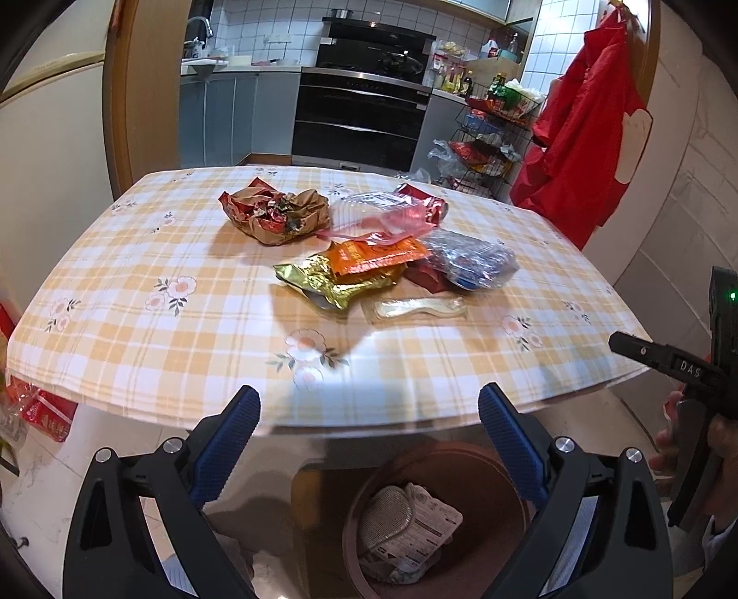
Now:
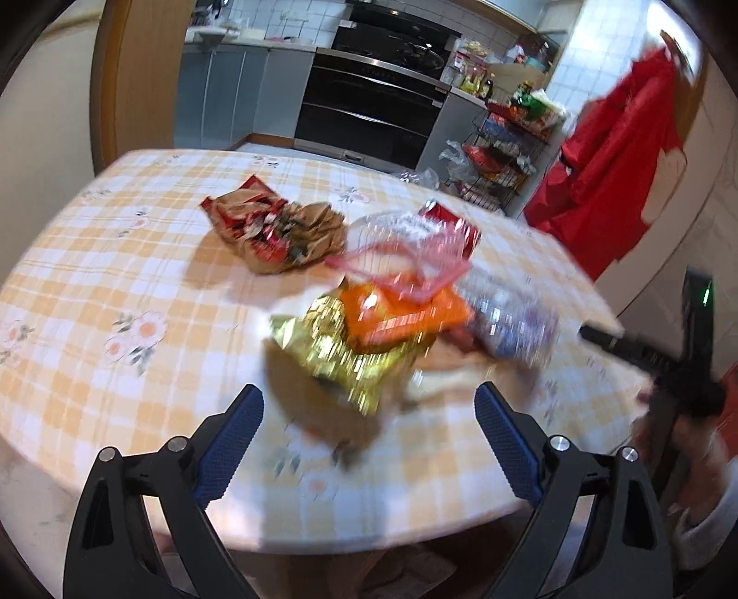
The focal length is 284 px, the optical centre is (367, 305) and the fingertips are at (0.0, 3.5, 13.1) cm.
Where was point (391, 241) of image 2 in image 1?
[368, 216]
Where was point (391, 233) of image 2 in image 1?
[363, 206]
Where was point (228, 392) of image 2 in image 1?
[242, 319]
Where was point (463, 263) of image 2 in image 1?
[429, 225]
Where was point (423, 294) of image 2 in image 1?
[389, 242]
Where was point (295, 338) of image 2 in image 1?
[291, 274]
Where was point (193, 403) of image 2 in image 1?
[217, 327]
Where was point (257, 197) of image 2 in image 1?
[261, 191]
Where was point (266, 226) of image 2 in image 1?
[269, 208]
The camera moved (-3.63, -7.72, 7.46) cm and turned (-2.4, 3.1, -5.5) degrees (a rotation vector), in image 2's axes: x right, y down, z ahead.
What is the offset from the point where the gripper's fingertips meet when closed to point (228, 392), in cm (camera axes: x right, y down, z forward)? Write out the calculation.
In image 1: (242, 319)
Lens distortion: too large to triangulate
Depth ≈ 19.2 cm
Right of the camera ≈ -10.7 cm
Down from the camera ≈ 6.7 cm
Offset = (right, down, depth) − fingertips = (-10.7, 6.7, 19.2) − (0.0, 3.5, 13.1) = (-10.7, 3.2, 6.1) cm
Would closing now pinch that exact spot? no
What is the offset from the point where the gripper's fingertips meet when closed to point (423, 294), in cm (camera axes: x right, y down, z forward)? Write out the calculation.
In image 1: (389, 242)
Lens distortion: small
With the camera's turn undone = (389, 242) rotated by (2.4, -3.1, 5.5) degrees = (380, 231)
Parallax in y = 231 − 294 = -63 px
Pixels from centre = 231 − 305 = -74 px
Depth = (focal length × move down − pixels from centre × move ahead) / parallax = (284 × (-7.72) − (-74) × 7.46) / (-63) = (-2192.48 − (-552.04)) / (-63) = -1640.44 / (-63) = 26.0 cm
Right of the camera ≈ 5.3 cm
Down from the camera ≈ -1.0 cm
Offset = (right, down, depth) − fingertips = (5.3, -1.0, 26.0) − (0.0, 3.5, 13.1) = (5.3, -4.5, 12.9) cm
Would closing now pinch that exact spot? no
